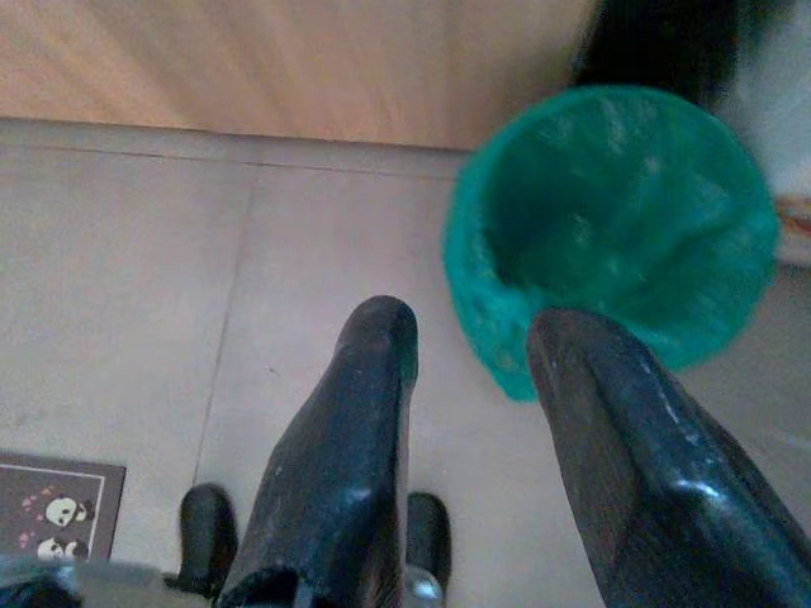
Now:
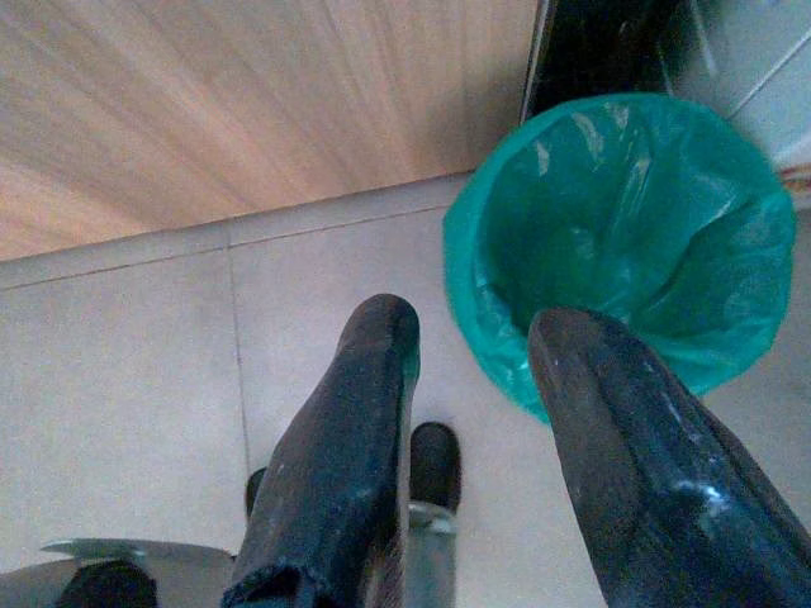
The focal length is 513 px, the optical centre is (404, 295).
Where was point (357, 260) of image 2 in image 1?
[373, 205]
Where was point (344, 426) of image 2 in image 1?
on the gripper
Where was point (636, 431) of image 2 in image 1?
on the gripper
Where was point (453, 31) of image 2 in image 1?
out of view
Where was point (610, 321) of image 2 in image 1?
on the gripper
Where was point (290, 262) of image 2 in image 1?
[311, 191]
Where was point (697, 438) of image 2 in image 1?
on the gripper
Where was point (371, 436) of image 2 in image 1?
on the gripper
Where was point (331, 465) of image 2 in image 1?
on the gripper
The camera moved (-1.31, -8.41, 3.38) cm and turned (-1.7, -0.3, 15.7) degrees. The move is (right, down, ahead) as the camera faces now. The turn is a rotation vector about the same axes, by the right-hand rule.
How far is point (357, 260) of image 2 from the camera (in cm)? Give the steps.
In image 1: (373, 205)
Lens distortion: small
With the camera's turn undone = (373, 205) rotated by (1.7, 0.3, -15.7) degrees = (350, 201)
Shift in y = 201 - 260 = -59 px
Pixels from centre = 201 - 295 = -94 px
Depth = (focal length × move down - pixels from centre × move ahead) / shift = (513 × (-8.41) - (-94) × 3.38) / (-59) = (-4314.33 - (-317.72)) / (-59) = -3996.61 / (-59) = 67.7 cm
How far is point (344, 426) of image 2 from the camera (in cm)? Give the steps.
In image 1: it moves with the camera, so can't triangulate
Estimated depth ≈ 6.2 cm
